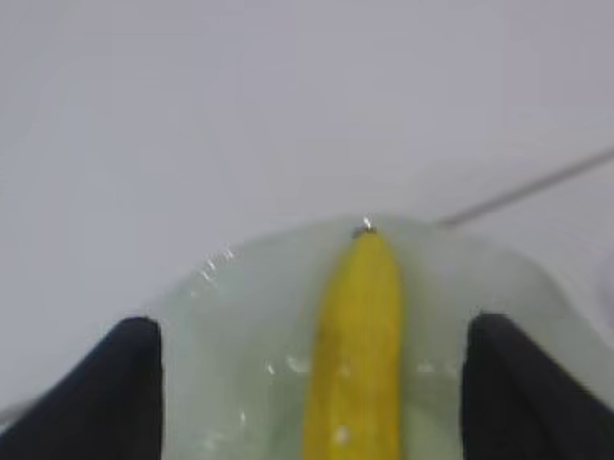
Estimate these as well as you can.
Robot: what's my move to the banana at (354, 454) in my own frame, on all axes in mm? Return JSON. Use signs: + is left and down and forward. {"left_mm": -19, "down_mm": 150, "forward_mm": 157}
